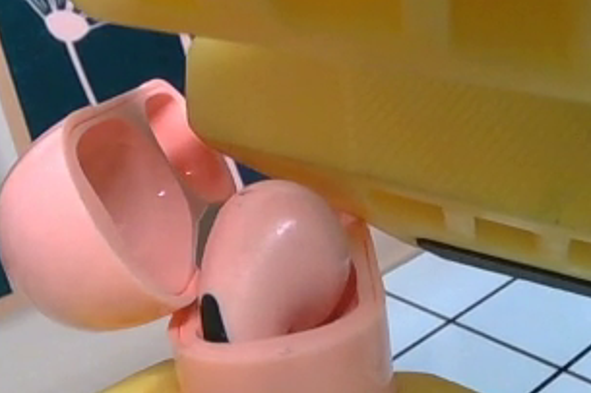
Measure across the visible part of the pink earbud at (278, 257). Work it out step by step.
True size ≈ 1.5 cm
Endpoints: (201, 276), (348, 240)
Size in pixels = √((348 - 201)² + (276 - 240)²) = 151 px
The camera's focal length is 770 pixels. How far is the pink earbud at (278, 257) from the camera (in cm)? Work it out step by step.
Distance from the camera = focal length × true size / size in pixels = 770 × 1.5 / 151 = 7.6 cm
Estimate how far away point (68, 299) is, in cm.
7.0
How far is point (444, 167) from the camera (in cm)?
8.4
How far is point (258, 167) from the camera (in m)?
0.094
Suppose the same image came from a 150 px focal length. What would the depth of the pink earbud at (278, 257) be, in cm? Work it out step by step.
Distance from the camera = focal length × true size / size in pixels = 150 × 1.5 / 151 = 1.5 cm
